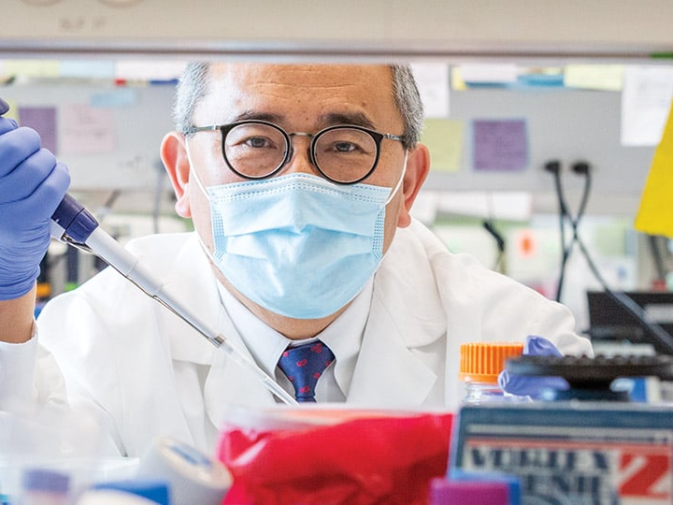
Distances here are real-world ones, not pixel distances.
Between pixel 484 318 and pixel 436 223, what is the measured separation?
3391 millimetres

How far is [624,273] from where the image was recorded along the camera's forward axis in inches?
188

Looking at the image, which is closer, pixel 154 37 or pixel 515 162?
pixel 154 37

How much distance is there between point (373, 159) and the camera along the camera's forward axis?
4.57ft

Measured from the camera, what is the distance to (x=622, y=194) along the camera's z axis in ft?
7.13

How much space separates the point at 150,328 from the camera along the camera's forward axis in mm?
1431

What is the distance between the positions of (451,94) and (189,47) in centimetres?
150

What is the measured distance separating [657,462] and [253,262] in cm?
87

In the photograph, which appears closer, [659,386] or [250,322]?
[250,322]

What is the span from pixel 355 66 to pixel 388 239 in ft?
0.88

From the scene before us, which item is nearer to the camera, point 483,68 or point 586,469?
point 586,469

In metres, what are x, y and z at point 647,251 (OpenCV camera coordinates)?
(1.60, -0.01, 4.90)

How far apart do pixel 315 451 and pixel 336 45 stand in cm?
28

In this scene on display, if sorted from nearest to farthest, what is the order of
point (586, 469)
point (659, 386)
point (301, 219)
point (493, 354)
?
1. point (586, 469)
2. point (493, 354)
3. point (301, 219)
4. point (659, 386)

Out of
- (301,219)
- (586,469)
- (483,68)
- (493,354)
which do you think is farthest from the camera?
(483,68)

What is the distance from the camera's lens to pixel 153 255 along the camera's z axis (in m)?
1.57

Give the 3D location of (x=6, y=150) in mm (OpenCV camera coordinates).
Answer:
(-342, -106, 955)

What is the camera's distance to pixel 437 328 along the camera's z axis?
1.54 metres

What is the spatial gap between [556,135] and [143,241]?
1.01 m

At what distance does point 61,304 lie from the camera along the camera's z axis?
4.91 feet

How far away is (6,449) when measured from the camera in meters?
0.66

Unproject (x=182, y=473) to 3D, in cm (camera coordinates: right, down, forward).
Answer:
(-10, 14, 60)

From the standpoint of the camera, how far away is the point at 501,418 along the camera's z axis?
565 millimetres
